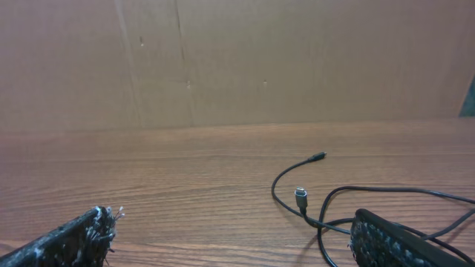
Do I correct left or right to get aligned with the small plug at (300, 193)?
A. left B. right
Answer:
B.
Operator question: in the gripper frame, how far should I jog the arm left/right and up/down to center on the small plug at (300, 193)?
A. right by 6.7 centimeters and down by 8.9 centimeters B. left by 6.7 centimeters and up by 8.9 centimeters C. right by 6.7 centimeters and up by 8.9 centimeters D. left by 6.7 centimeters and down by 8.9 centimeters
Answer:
A.
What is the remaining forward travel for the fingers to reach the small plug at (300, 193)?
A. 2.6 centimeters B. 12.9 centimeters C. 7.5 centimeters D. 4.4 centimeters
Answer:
B.
